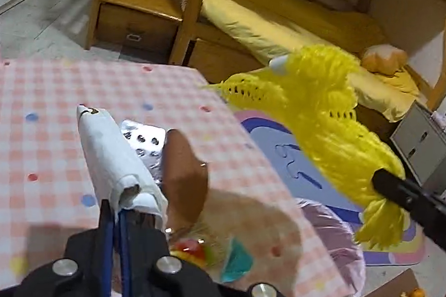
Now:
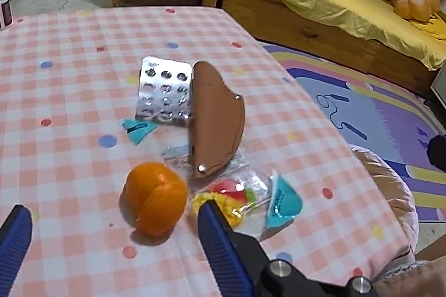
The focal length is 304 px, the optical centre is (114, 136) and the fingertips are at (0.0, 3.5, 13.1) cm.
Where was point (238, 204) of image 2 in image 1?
[198, 262]
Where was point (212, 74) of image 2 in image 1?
[182, 143]
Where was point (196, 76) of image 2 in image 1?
[168, 143]
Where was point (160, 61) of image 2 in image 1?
[137, 125]
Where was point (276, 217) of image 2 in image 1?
[229, 273]
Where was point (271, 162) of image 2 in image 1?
[228, 224]
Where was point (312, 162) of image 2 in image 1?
[265, 224]
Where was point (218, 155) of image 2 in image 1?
[183, 218]
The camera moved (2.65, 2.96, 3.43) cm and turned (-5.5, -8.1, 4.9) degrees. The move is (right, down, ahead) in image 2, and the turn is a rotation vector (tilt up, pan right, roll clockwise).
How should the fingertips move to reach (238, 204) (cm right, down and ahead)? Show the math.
Match in image 1: (198, 262)
Lens distortion: too large to triangulate
Estimated depth ≈ 21.4 cm
Right of the camera ≈ 9.5 cm
Down from the camera ≈ 5.2 cm
From the fingertips = (right, down, depth) − fingertips = (9.5, 5.2, 21.4) − (0.0, 3.5, 13.1) = (9.5, 1.7, 8.3) cm
Would the fingertips close on that exact spot? no
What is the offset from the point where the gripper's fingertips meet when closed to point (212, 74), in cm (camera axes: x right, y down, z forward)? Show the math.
Match in image 1: (182, 143)
Lens distortion: too large to triangulate
Estimated depth ≈ 29.5 cm
Right of the camera ≈ 10.0 cm
Down from the camera ≈ -6.3 cm
From the fingertips = (right, down, depth) − fingertips = (10.0, -6.3, 29.5) − (0.0, 3.5, 13.1) = (10.0, -9.8, 16.4) cm
Would the fingertips close on that exact spot? no
